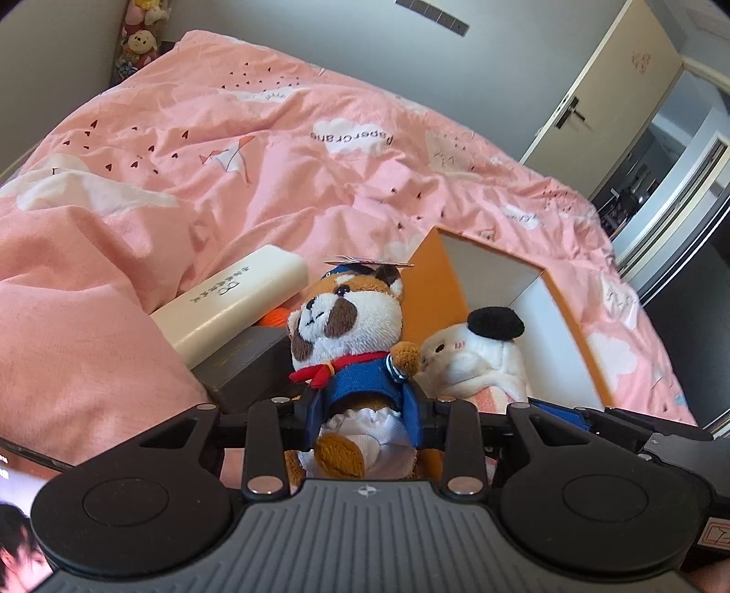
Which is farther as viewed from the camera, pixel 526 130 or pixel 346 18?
pixel 526 130

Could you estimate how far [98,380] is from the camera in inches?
4.57

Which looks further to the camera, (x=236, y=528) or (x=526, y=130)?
(x=526, y=130)

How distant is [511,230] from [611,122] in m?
1.964

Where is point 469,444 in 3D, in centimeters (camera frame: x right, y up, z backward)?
(2.5, -3.4, -7.5)

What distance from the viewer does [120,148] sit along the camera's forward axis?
0.352 meters

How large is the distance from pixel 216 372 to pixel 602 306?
2.343ft

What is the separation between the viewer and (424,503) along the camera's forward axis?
0.056 metres

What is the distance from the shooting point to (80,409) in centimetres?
10.1

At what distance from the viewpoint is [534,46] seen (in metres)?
1.392

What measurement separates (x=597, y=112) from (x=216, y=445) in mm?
2547

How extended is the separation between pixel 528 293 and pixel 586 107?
80.06 inches

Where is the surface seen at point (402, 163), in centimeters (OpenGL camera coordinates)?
(7.4, 28.5, -64.3)

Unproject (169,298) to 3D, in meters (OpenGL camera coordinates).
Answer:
(-0.174, 0.007, -0.267)

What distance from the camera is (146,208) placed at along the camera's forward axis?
256mm

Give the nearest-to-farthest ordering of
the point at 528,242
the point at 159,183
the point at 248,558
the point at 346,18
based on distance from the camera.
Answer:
the point at 248,558, the point at 159,183, the point at 528,242, the point at 346,18

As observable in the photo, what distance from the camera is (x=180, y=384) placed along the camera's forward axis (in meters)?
0.166

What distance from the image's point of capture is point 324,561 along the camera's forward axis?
4.2cm

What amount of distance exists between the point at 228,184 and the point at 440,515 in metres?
0.438

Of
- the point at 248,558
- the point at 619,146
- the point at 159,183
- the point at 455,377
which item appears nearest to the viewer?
the point at 248,558

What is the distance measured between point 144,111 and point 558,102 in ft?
7.305

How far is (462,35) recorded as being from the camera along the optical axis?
1.416 metres

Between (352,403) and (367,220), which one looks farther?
(367,220)
